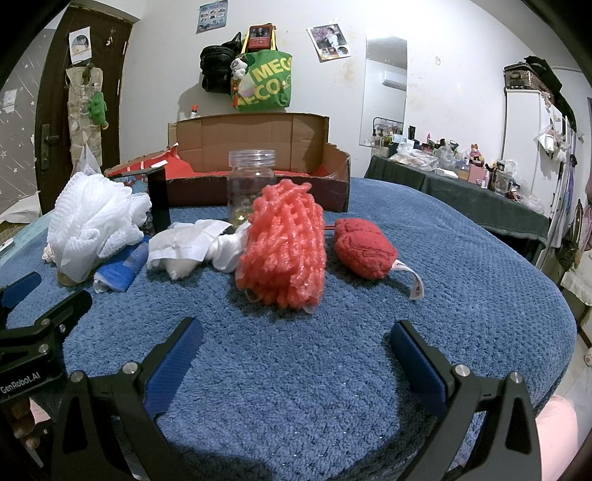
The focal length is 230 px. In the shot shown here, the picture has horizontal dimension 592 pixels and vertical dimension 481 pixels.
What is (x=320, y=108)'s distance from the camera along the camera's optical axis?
3.791 ft

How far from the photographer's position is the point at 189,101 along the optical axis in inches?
42.84

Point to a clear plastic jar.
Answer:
[251,184]

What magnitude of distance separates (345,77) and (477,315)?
1477 mm

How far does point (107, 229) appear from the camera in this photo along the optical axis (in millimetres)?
114

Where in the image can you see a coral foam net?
(285, 248)

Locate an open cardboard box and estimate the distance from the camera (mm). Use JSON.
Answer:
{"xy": [281, 137], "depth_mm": 448}

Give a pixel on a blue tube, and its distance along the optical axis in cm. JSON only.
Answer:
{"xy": [122, 268], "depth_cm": 12.6}

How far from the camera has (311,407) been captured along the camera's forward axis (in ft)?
0.24

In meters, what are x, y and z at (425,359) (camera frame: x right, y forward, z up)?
(0.050, 0.072, -0.040)

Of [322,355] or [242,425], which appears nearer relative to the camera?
[242,425]

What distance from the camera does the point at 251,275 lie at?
11.1 cm

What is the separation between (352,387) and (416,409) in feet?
0.10

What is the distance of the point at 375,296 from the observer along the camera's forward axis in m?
0.14

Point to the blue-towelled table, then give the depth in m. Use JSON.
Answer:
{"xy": [462, 296], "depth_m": 0.136}

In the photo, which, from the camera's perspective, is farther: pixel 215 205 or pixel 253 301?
pixel 215 205

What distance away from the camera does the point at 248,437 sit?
0.197ft

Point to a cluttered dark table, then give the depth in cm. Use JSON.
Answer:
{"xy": [462, 184], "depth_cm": 75.8}

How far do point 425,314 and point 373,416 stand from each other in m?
0.08

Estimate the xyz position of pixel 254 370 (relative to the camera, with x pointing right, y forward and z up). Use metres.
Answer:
(-0.018, 0.087, -0.048)

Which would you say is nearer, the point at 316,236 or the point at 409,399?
the point at 409,399

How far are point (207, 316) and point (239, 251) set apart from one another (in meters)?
0.05

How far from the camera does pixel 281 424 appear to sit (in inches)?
2.61
